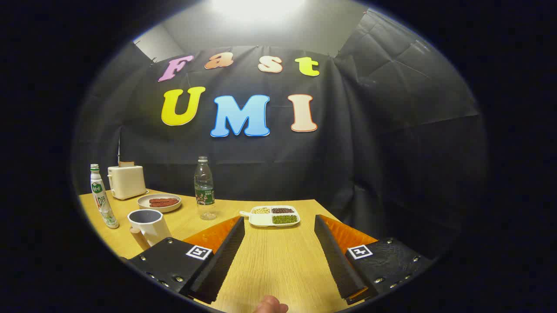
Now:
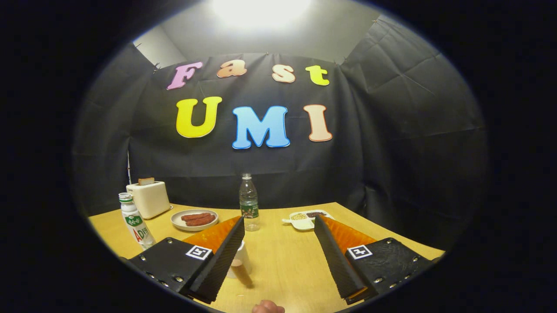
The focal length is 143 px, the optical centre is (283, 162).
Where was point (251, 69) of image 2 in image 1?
[238, 60]
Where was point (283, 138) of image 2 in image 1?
[262, 127]
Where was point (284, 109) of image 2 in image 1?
[267, 98]
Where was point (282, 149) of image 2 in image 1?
[261, 138]
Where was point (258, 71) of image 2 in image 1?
[244, 63]
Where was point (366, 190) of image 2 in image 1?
[355, 189]
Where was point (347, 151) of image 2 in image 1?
[334, 144]
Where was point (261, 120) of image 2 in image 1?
[241, 108]
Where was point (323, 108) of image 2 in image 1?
[309, 97]
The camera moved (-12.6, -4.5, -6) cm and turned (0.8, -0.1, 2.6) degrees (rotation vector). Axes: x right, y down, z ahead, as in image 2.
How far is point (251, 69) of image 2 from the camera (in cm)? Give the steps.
Match in image 1: (238, 60)
Lens distortion: too large to triangulate
Depth by eye: about 82.2 cm
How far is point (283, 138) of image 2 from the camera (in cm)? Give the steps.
Match in image 1: (262, 127)
Lens distortion: too large to triangulate
Depth by eye: about 85.3 cm
